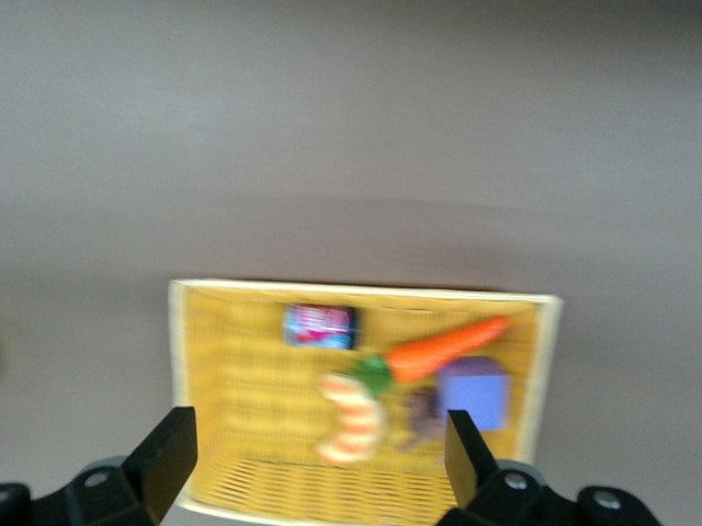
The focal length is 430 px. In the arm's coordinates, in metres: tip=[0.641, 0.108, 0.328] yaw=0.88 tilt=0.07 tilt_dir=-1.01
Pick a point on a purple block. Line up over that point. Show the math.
Purple block: at (477, 390)
Spot straight below the gripper: (348, 263)
Offset right in the picture ≈ 0.138 m
Offset up in the picture ≈ -0.127 m
Picture right, in the arm's axes = (cos(yaw), sin(yaw)) = (cos(0.88), sin(0.88)) = (0.637, 0.771)
Picture up, in the arm's axes = (-sin(yaw), cos(yaw)) = (-0.771, 0.637)
Move = offset right × picture right + offset up × picture up = 0.138 × (0.637, 0.771) + (-0.127) × (-0.771, 0.637) = (0.186, 0.025) m
New position = tip + move = (0.641, 0.108) + (0.186, 0.025) = (0.827, 0.133) m
Distance to move = √(0.186² + 0.025²) = 0.188 m
Already lined up (within 0.02 m)? 0.188 ≥ 0.02, so no
